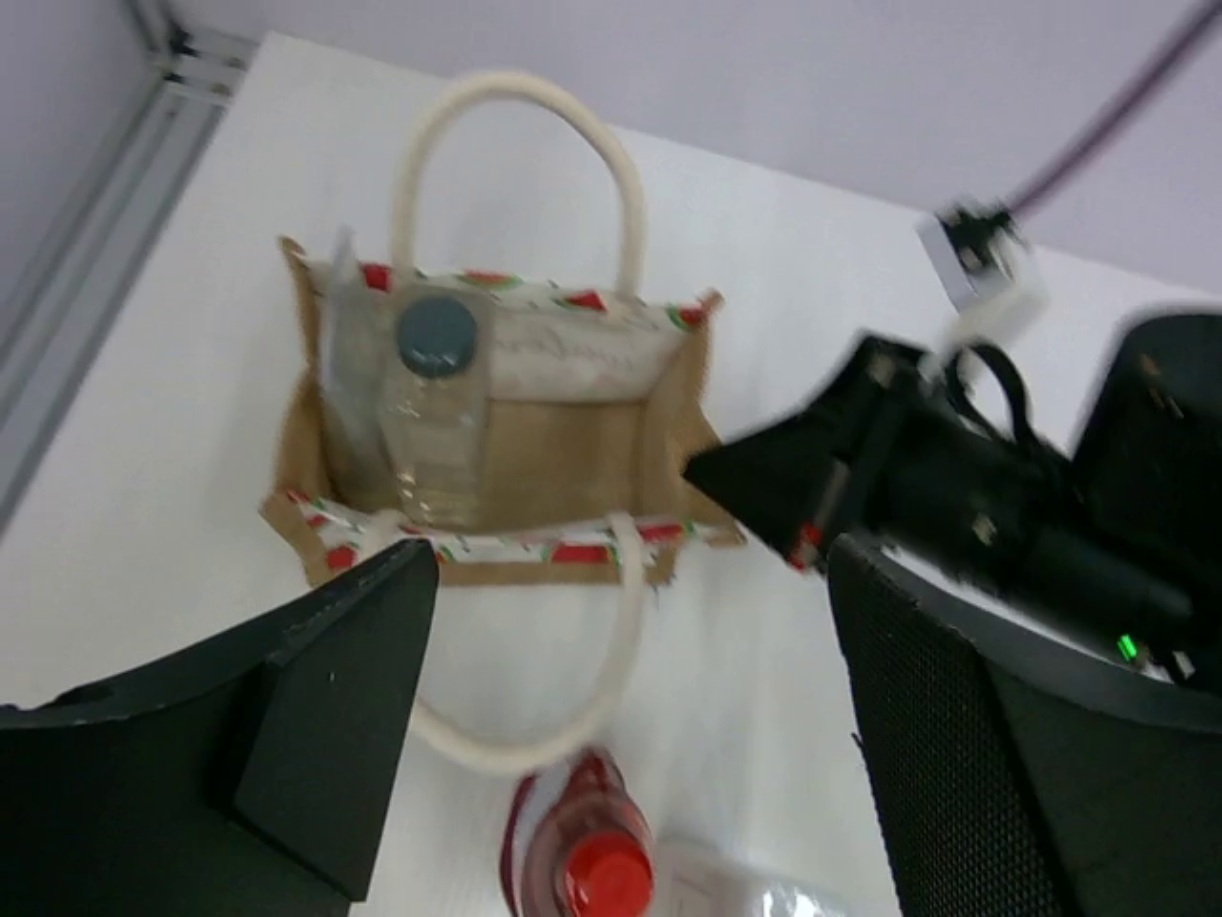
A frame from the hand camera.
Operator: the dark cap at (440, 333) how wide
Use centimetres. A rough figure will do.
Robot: 3 centimetres
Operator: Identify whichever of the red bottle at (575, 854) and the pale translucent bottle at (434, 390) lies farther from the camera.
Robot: the pale translucent bottle
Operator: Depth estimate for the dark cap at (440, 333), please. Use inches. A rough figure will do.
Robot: 13 inches
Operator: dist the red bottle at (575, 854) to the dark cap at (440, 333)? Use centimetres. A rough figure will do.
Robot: 21 centimetres
